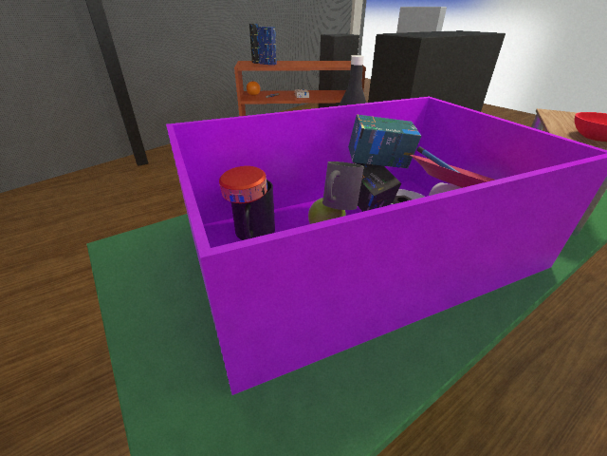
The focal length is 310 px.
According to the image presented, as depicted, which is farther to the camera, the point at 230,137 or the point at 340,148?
the point at 340,148

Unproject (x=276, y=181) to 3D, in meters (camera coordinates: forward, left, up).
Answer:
(0.705, 0.061, 0.103)

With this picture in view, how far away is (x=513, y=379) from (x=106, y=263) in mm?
1354

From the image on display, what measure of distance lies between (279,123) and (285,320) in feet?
1.392

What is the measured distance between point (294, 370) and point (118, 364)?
23.6cm

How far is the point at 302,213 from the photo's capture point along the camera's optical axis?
0.729 meters

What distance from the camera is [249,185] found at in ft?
1.781

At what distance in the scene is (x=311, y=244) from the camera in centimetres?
30.6

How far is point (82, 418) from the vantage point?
102.6 cm

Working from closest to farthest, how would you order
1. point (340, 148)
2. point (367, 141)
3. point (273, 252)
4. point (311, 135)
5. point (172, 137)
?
point (273, 252) → point (172, 137) → point (367, 141) → point (311, 135) → point (340, 148)

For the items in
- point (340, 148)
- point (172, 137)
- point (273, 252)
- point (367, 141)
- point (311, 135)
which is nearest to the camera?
point (273, 252)

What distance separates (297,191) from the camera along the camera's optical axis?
74.1 centimetres

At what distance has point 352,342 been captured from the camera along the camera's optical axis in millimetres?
437

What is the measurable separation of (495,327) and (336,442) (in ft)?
0.973

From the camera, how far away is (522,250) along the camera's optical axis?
0.499 metres

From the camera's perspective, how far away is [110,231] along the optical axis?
1.885 m

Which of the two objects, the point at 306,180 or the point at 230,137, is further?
the point at 306,180

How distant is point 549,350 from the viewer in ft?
4.098

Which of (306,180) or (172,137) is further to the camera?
(306,180)

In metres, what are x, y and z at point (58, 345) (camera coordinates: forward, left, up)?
(1.247, 0.972, -0.464)

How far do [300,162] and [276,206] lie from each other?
116 mm

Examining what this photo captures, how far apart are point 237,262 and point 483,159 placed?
1.964 feet

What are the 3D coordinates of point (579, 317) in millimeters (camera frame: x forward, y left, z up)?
(1382, -1210, -394)
